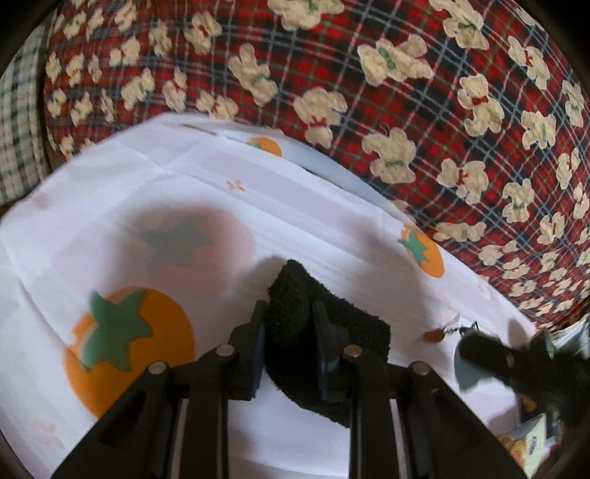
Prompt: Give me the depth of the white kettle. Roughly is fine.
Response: I can't answer that: there isn't a white kettle in the photo.

Prompt: Give a pixel on a black sock, and its distance along the optical axis in inches.
Response: x=309, y=332, 4 inches

